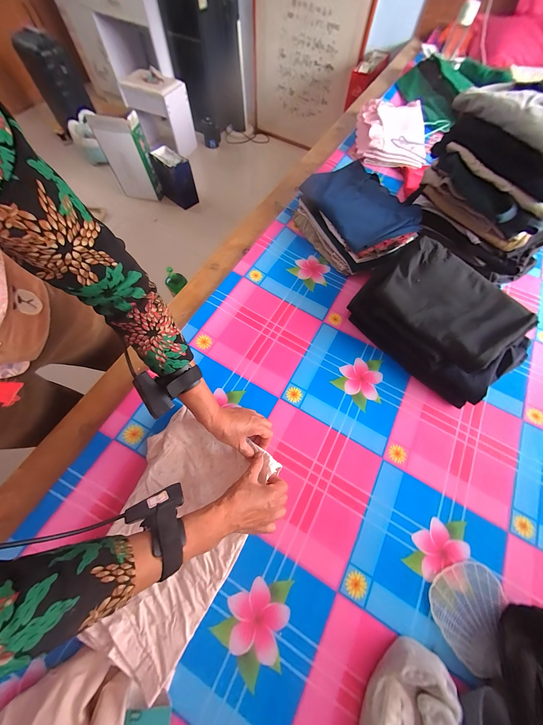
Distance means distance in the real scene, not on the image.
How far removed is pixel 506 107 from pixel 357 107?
0.911 m

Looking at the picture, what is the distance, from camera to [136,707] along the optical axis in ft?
1.018

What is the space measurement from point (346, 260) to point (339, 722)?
2.851 ft

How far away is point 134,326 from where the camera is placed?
1.027ft

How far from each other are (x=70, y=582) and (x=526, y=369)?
90.1cm

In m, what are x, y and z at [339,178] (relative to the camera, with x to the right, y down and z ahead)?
(0.197, -0.532, 0.660)

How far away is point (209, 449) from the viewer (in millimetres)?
448

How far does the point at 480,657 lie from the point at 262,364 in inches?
23.93

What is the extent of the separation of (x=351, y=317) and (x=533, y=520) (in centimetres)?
53.6

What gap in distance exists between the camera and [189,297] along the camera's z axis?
600 mm

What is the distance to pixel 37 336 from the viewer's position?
392mm

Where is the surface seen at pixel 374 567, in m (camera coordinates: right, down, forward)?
(0.182, 0.362, 0.404)

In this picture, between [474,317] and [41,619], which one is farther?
[474,317]

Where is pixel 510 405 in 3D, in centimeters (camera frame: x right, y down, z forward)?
(55.4, 9.9, 53.0)

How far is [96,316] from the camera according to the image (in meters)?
0.554

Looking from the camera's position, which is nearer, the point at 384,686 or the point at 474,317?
the point at 384,686

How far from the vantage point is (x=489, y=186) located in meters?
0.511

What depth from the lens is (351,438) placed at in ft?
1.604

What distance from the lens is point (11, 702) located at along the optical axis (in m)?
0.310

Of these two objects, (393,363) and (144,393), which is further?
(393,363)

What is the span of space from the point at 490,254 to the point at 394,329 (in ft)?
1.203
